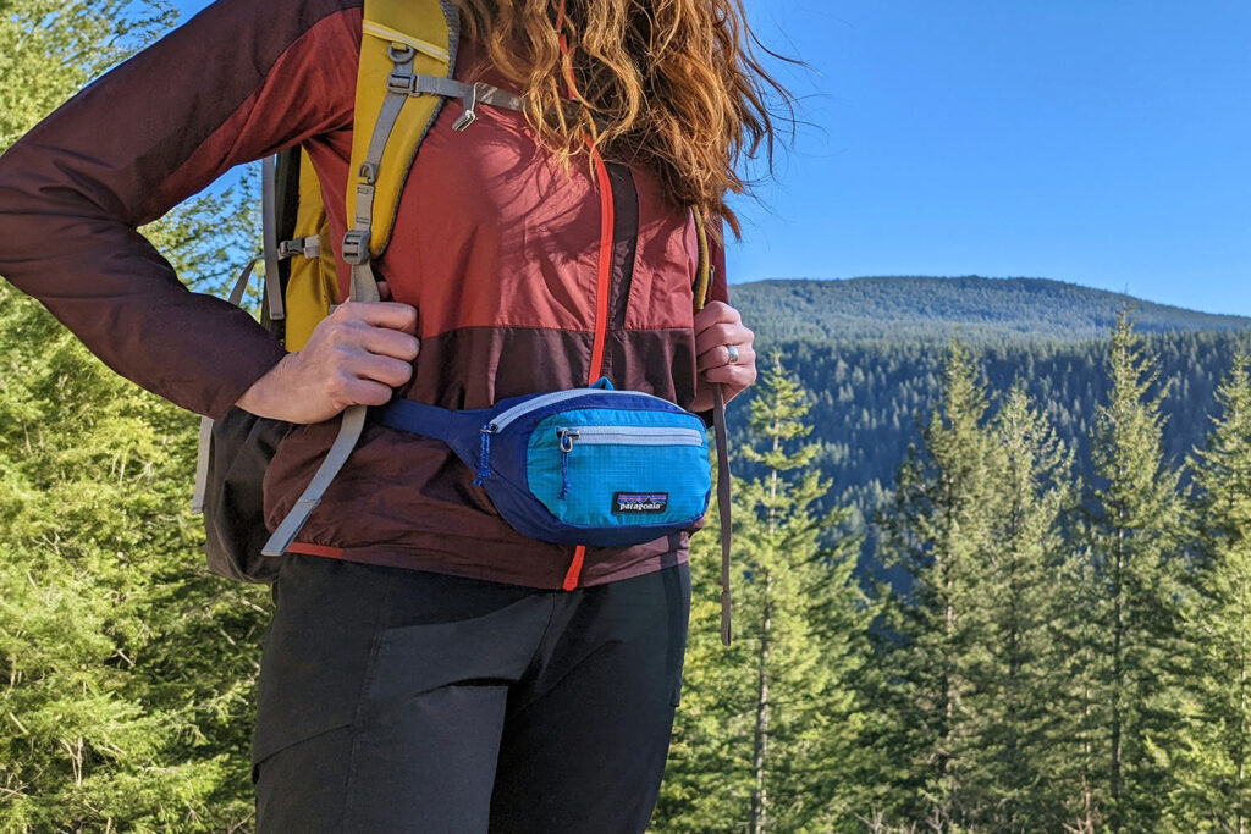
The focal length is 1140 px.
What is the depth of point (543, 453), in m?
1.145
